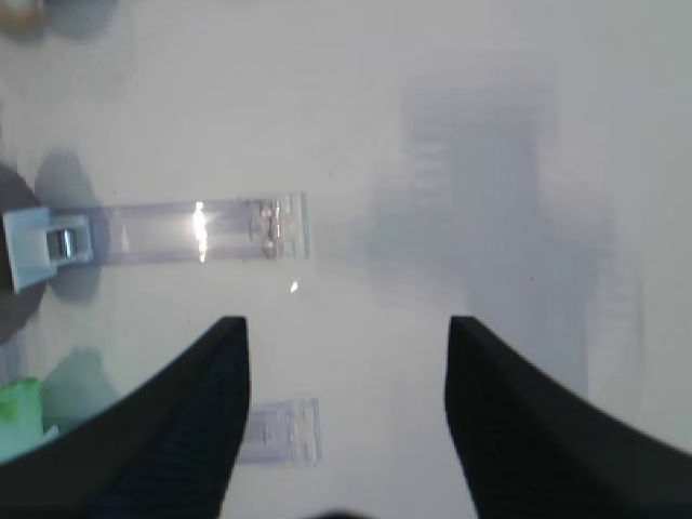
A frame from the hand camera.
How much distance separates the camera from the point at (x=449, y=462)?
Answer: About 32.0 centimeters
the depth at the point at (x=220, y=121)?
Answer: About 29.1 centimeters
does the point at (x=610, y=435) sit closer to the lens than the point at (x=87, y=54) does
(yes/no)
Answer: Yes
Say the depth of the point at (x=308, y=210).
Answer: About 29.9 centimeters
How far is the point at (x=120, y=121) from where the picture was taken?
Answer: About 28.9 centimeters
